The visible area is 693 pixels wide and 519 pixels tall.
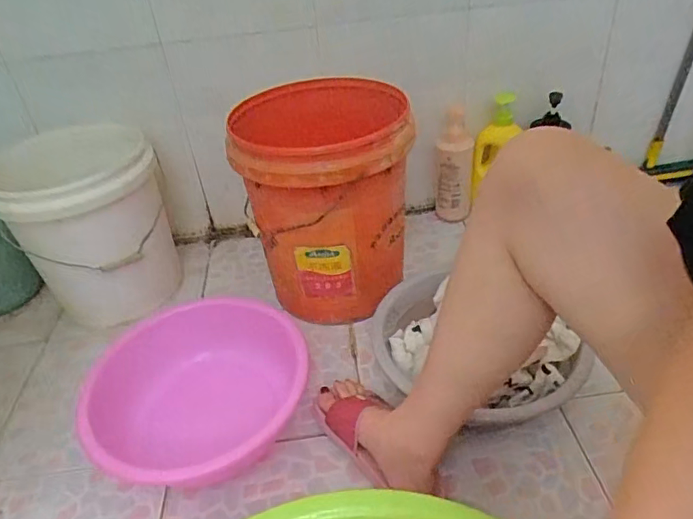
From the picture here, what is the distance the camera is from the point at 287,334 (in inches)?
33.17

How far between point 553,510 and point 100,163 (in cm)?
98.7

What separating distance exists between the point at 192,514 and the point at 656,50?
1.296m

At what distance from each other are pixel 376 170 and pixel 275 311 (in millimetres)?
290

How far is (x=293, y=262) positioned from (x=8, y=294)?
0.564m

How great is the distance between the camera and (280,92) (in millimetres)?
920

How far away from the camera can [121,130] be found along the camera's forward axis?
95.2cm

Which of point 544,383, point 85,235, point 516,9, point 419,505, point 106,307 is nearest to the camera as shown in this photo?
point 419,505

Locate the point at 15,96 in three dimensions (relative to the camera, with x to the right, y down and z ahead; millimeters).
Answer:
(-580, -285, 904)

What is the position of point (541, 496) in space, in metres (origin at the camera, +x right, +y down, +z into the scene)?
(0.256, 0.310, 0.674)

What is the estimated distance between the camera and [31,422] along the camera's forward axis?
0.823 metres

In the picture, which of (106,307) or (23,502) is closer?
(23,502)

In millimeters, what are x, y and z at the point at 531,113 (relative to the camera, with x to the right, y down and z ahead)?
(395, -312, 1102)

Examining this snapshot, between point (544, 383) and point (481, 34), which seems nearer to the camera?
point (544, 383)

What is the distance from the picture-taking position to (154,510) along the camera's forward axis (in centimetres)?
69.2

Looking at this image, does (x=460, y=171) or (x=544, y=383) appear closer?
(x=544, y=383)

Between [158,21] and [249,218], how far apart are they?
345 millimetres

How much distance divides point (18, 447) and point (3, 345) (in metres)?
0.244

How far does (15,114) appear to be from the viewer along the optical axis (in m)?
0.934

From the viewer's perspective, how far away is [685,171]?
116.8 centimetres

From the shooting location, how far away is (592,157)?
3.879 ft

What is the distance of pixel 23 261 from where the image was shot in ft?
3.113

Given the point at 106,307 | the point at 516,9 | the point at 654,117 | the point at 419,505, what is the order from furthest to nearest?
the point at 654,117
the point at 516,9
the point at 106,307
the point at 419,505
